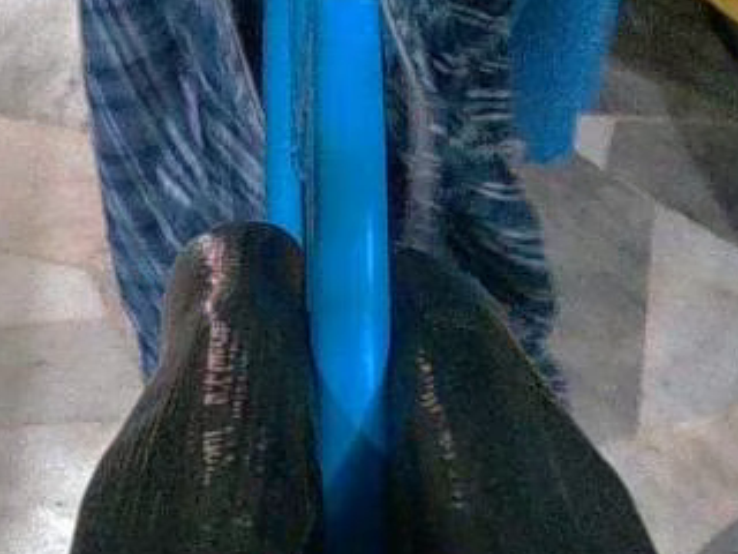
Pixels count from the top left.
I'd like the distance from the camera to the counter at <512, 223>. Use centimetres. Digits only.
counter not visible

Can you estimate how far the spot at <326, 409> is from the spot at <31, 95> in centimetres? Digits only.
122

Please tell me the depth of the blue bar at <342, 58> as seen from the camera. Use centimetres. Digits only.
9

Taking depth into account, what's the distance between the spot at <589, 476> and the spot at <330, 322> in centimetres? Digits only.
2

